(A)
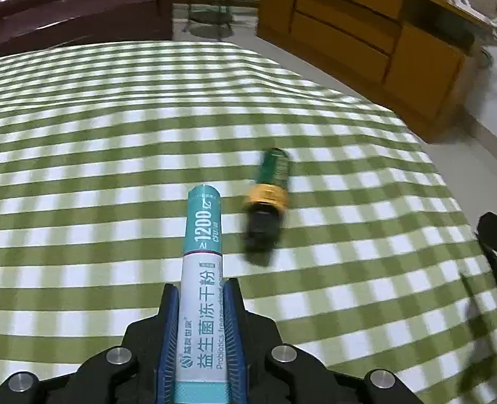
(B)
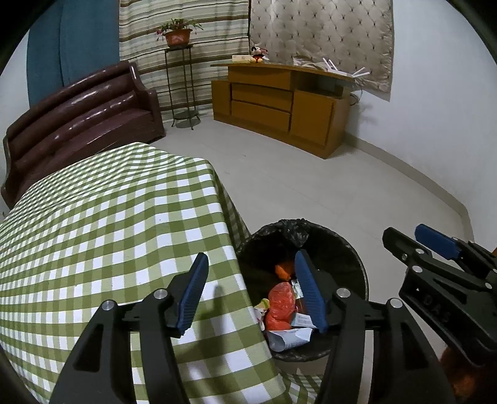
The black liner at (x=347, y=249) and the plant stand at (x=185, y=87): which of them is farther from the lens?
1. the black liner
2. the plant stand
2.
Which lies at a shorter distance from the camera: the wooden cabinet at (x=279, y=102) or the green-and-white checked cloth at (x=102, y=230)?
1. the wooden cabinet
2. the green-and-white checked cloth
2.
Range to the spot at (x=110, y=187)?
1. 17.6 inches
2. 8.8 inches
2.
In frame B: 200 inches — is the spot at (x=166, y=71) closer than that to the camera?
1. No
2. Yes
2.
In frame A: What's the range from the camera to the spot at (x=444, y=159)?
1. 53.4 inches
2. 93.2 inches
1.
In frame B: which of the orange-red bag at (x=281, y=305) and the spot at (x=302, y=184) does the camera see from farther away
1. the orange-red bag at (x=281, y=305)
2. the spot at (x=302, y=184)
2.
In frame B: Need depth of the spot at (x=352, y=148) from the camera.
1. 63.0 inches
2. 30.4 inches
1.
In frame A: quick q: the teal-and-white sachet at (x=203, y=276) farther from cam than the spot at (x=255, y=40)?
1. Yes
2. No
2.
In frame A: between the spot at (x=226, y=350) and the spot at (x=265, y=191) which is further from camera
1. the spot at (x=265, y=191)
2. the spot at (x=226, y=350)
1.
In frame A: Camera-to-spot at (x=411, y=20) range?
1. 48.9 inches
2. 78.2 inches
1.
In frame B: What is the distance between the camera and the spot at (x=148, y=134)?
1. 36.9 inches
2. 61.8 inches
2.
